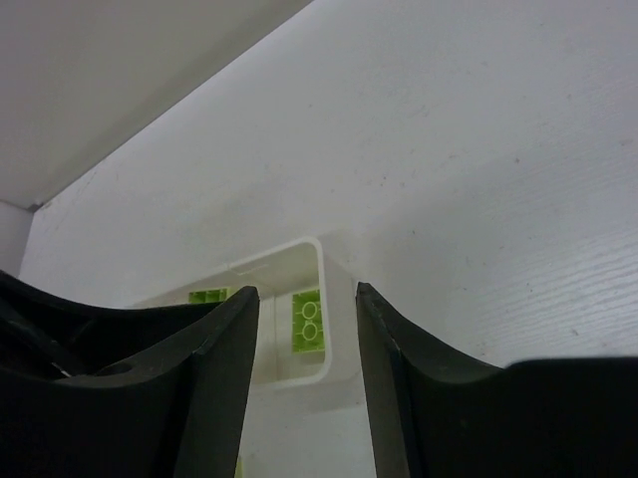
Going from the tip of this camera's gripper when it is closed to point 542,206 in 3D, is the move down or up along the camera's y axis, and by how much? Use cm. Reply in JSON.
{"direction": "up", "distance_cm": 4.2}

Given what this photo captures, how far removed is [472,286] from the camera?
0.262 m

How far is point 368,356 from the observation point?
11.5cm

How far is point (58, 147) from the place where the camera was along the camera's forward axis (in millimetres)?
674

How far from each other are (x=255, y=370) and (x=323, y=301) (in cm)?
12.4

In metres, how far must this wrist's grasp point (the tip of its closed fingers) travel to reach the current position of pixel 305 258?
0.150

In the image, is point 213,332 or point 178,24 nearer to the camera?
point 213,332

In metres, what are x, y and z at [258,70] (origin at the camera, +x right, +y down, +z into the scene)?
(-0.079, -0.217, 0.495)

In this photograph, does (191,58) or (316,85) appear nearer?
(316,85)

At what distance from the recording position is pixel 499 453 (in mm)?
38

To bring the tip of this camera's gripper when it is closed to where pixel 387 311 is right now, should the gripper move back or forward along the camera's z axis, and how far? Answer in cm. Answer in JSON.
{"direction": "back", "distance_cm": 3.8}

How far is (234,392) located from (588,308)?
0.210 m

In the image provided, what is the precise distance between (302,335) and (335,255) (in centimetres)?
7.4

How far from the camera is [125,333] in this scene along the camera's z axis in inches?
6.75

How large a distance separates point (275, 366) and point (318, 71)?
309mm

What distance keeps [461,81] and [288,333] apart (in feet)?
0.826

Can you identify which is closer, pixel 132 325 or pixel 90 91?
pixel 132 325

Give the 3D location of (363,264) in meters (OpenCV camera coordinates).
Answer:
(0.034, 0.018, 0.315)

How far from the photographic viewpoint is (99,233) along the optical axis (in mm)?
588

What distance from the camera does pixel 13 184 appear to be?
0.748 metres

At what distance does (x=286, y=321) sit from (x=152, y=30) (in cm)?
43.1

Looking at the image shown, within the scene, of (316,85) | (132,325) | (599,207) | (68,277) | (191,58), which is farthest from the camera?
(68,277)

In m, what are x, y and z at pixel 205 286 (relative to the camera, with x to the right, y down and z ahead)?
(-0.097, 0.038, 0.333)

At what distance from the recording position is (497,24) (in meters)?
0.320

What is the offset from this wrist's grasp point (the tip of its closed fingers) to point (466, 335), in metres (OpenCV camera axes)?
(0.099, 0.041, 0.105)

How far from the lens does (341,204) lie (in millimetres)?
348

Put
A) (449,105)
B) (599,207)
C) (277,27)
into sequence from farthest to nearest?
(277,27)
(449,105)
(599,207)
